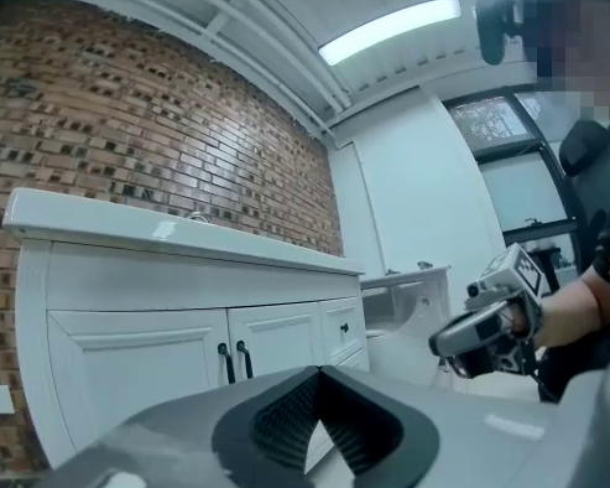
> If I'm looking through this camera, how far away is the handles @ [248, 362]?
I'd say 30.5cm.
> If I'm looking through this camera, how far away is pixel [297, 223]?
I'd say 139.5cm.
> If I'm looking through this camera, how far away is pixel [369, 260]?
I'd say 176.4cm.
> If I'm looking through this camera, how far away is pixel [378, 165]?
I'd say 190.0cm.
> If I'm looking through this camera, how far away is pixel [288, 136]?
I'd say 169.1cm.
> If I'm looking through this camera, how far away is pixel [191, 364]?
I'd say 24.1cm.
